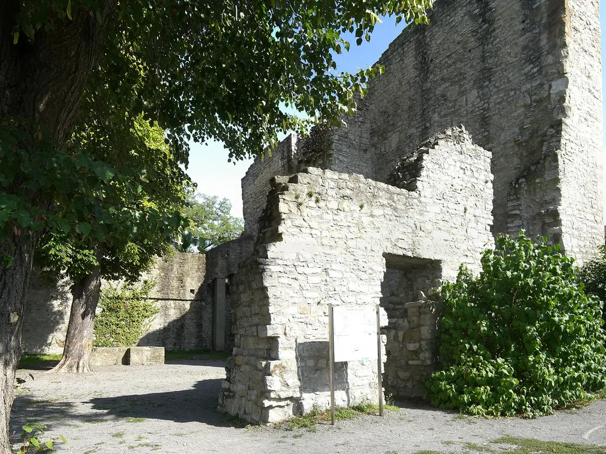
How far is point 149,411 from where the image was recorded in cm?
709

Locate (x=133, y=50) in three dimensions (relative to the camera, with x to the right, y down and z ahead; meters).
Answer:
(-2.48, -2.57, 7.55)

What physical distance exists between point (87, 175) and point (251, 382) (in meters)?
3.29

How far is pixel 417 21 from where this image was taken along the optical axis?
248 inches

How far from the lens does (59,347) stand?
16.2m

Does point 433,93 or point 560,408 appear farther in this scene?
point 433,93

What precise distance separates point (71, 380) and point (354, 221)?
7331mm

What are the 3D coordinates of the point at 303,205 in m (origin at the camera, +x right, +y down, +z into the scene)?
(0.01, -0.27, 6.61)

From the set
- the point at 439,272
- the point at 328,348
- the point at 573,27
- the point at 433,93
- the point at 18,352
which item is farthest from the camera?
the point at 433,93

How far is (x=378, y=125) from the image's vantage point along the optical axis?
54.9 feet

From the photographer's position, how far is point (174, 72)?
23.2ft

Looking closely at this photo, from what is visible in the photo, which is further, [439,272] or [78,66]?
[439,272]

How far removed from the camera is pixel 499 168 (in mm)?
12491

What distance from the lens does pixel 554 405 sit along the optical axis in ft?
22.3

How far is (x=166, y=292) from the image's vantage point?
59.0 ft

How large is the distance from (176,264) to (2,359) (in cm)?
1446

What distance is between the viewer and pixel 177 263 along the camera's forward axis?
1833cm

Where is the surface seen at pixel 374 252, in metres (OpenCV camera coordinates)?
(0.99, 0.36, 7.15)

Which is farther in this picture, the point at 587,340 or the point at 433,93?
the point at 433,93

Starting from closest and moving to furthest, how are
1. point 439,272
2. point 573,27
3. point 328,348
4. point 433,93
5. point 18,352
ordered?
point 18,352 → point 328,348 → point 439,272 → point 573,27 → point 433,93

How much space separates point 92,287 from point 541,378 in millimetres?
10320

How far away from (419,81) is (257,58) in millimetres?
9653

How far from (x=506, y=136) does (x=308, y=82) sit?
23.7ft
